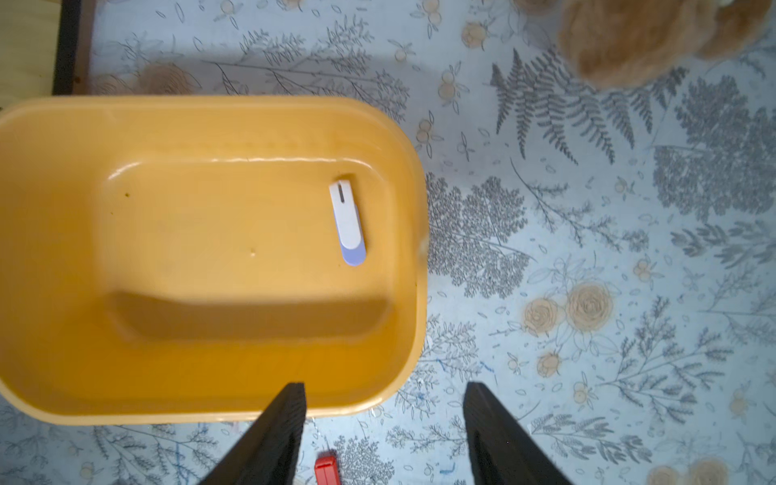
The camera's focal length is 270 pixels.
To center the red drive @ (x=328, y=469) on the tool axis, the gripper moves 5 centimeters left and 16 centimeters down.
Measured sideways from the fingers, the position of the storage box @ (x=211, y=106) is 9 centimeters left.
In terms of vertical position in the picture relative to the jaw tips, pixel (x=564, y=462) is further down.
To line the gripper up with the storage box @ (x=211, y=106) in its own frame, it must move 8 centimeters up.
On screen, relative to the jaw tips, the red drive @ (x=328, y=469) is lower.
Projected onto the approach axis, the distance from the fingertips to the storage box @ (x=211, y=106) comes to 9 centimeters.
